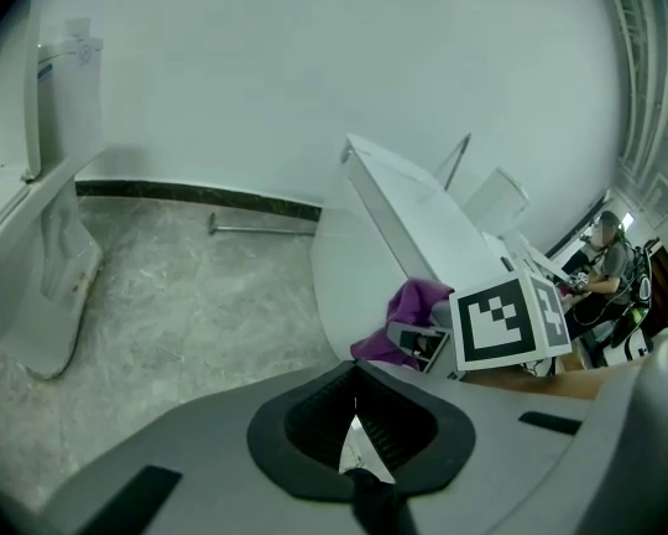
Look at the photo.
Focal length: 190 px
### please estimate depth for the spot at (194, 195)
(Unit: cm) A rough figure will do. Reply in plain English.
The scene depth at the spot at (194, 195) is 77 centimetres.

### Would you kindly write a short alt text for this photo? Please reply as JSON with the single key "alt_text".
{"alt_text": "Wide-angle view from a gripper camera in a pale room, with white furnishings, a purple cloth, a black-and-white marker cube and a person in the background."}

### which of the spot at (348, 143) and the spot at (363, 206) does the camera see from farther away
Reply in plain English.
Looking at the spot at (348, 143) and the spot at (363, 206), the one further back is the spot at (348, 143).

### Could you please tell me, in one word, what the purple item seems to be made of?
Fabric

### For this image, determine the depth of the spot at (230, 286). (Unit: cm) A rough figure will do. Reply in plain English.
Relative to the camera, the spot at (230, 286) sits at a depth of 64 centimetres.

### I'm wondering how far the spot at (408, 152) is from the spot at (308, 248). (Unit: cm) A rough figure will do. Reply in plain English.
A straight line from the spot at (308, 248) to the spot at (408, 152) would be 70 centimetres long.

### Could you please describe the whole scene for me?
This is a wide-angle view of a room with a pale wall and a grey, marbled floor, seen over the grey body of a gripper. White furnishings stand to the left and near the centre, with a purple cloth and a cube bearing black-and-white square markers close to the gripper. At the right, a person wearing a dark cap and equipment on their back can be seen in the background.

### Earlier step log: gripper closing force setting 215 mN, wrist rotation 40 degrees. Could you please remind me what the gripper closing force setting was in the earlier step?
The gripper closing force setting was 215 mN.

